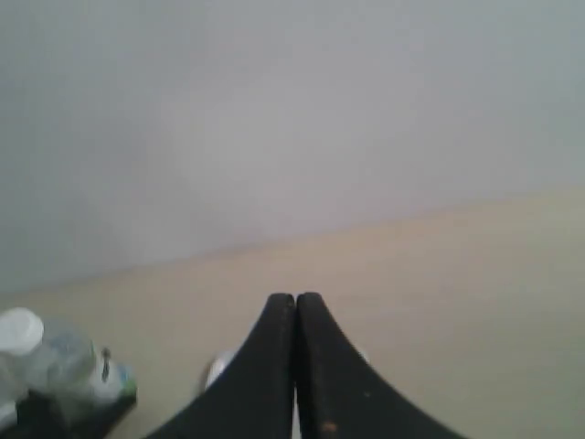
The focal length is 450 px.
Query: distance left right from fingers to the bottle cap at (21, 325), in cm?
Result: left: 22.9 cm
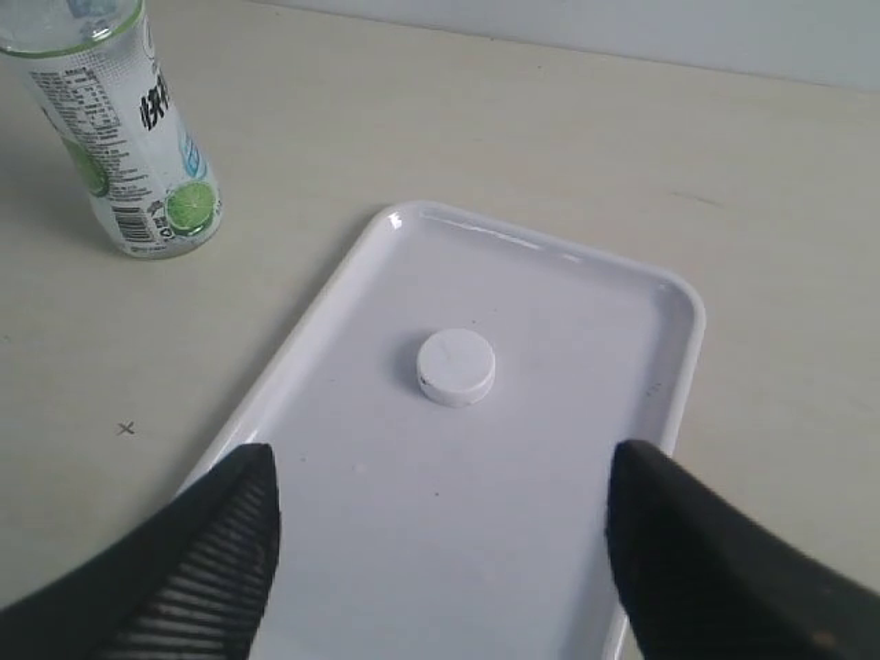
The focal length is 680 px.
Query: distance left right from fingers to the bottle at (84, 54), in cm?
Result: left: 15.6 cm
